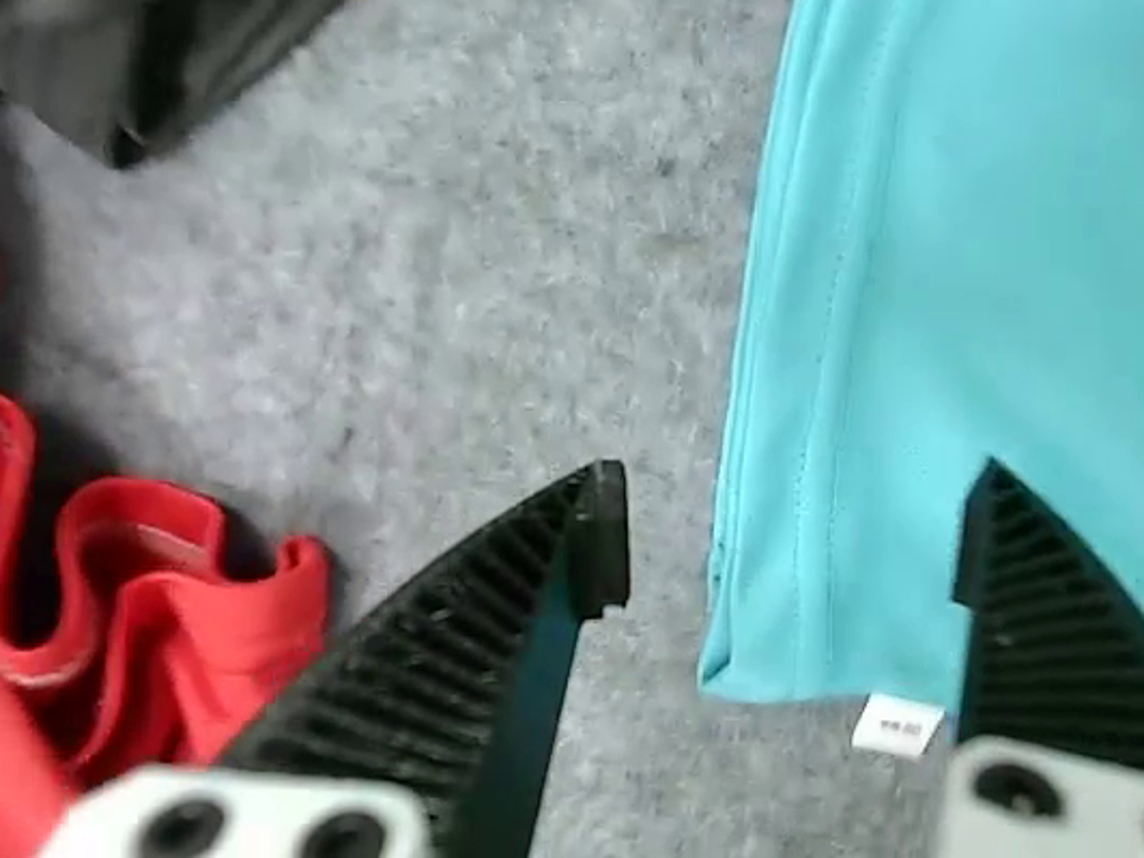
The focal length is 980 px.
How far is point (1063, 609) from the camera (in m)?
0.100
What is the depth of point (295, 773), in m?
0.079
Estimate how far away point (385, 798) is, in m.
0.074
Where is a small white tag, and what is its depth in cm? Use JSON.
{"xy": [895, 727], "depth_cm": 20.1}
